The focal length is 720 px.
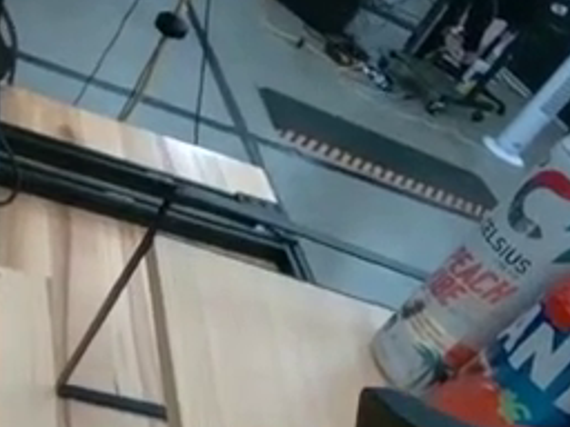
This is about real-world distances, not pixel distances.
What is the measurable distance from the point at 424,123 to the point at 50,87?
2.438 meters

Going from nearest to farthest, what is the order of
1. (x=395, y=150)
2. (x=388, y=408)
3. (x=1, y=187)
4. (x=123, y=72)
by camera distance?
1. (x=388, y=408)
2. (x=1, y=187)
3. (x=123, y=72)
4. (x=395, y=150)

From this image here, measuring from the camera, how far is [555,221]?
37.0 centimetres

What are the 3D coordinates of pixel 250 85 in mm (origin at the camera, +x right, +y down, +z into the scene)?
(-177, -587, 3473)

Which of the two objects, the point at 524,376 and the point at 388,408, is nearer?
the point at 388,408

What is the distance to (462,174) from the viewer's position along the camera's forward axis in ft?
13.269

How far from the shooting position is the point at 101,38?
302.4 cm

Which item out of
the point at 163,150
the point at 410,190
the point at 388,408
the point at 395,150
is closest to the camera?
the point at 388,408

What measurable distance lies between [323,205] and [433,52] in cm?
218.9

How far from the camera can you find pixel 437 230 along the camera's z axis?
10.836ft

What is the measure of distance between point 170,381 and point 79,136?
45.5 centimetres

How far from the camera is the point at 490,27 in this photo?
4.619 meters

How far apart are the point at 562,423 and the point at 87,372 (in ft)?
0.983

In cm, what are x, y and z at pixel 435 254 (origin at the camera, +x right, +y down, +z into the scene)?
(57.5, 17.3, 308.9)

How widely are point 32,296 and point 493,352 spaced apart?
32.3cm

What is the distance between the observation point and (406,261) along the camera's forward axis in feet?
9.579

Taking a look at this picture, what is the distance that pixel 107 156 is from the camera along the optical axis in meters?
0.699

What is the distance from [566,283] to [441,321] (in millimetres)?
72

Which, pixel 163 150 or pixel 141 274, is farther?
pixel 163 150

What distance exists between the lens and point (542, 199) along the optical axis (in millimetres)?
376

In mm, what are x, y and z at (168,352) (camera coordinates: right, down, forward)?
(-56, 67, 342)

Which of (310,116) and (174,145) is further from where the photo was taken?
(310,116)

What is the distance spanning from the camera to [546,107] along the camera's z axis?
4.661m
